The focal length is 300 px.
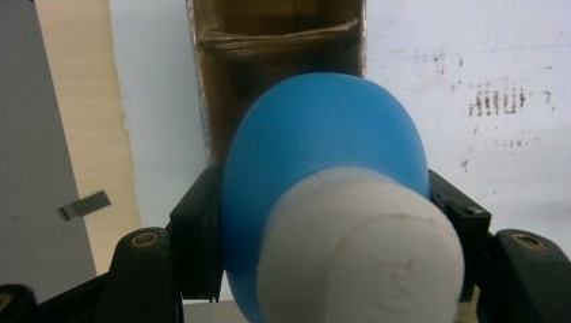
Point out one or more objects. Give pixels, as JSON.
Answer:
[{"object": "white cap", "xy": [361, 251]}, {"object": "box", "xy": [284, 34]}, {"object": "bottle", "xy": [324, 154]}]

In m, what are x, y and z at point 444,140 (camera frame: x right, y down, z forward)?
(0.200, -0.026, 0.369)

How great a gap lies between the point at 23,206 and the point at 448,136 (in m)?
1.353

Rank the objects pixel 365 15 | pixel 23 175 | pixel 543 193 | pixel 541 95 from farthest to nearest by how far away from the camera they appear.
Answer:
pixel 23 175
pixel 543 193
pixel 541 95
pixel 365 15

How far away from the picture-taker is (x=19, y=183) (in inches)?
40.82

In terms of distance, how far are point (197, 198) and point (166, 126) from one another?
30.4 cm

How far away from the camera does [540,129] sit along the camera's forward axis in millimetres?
373

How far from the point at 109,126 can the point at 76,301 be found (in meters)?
0.353

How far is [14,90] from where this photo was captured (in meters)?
0.976

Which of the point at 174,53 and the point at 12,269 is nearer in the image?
the point at 174,53

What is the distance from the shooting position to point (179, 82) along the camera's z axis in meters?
0.347

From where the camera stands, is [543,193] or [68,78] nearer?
[68,78]

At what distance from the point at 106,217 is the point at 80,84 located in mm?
171

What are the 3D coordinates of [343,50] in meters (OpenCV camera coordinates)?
(0.042, -0.080, 0.213)

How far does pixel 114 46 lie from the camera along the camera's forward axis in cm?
33.8

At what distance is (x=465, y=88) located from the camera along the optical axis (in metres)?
0.357

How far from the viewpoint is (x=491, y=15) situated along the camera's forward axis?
0.343 metres

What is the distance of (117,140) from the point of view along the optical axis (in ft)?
1.201
